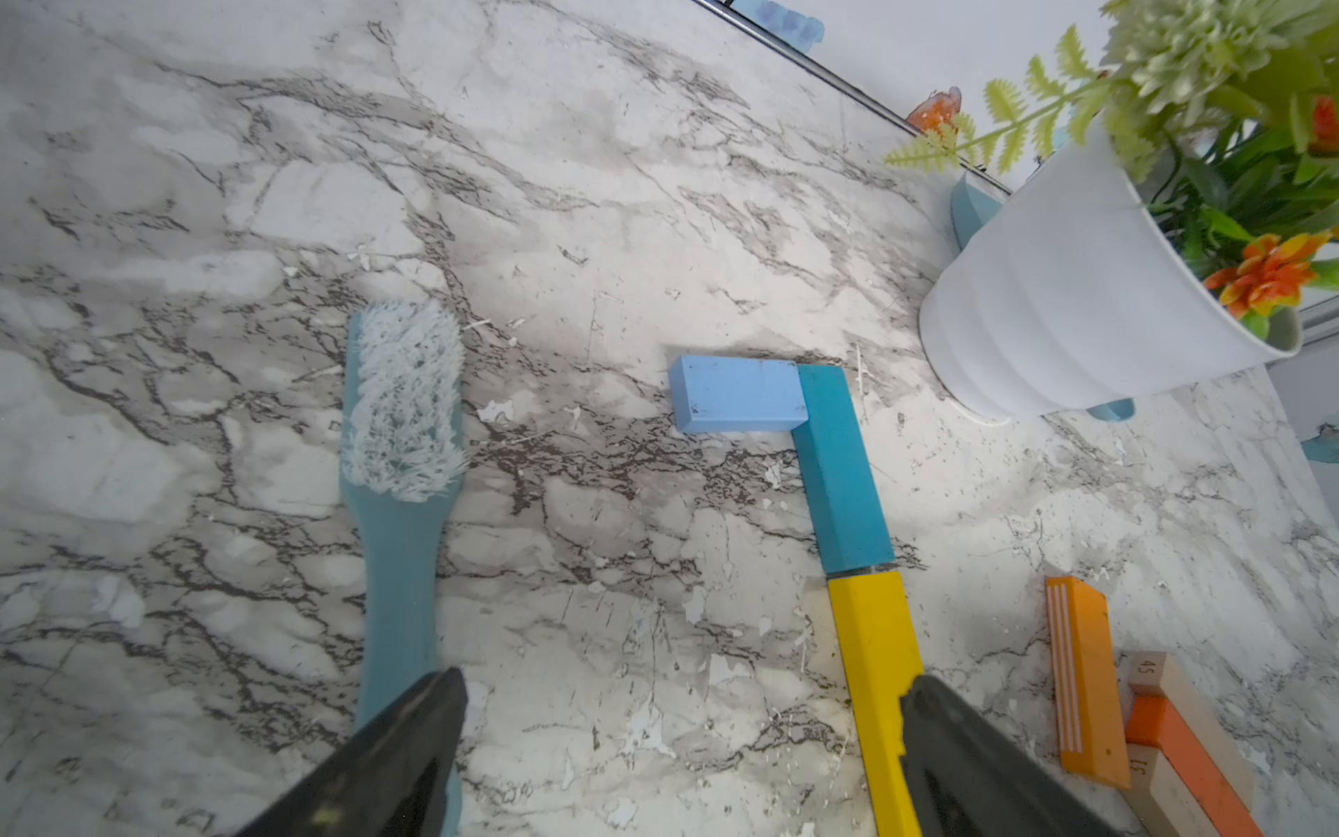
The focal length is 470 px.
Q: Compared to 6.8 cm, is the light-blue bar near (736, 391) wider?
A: No.
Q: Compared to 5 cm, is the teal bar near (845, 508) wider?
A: No.
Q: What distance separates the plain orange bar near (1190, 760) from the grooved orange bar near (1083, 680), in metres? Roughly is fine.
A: 0.08 m.
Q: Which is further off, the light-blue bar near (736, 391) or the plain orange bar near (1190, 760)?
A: The plain orange bar.
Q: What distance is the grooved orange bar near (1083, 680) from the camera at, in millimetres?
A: 229 mm.
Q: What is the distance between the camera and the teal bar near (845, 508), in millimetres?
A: 206 mm.
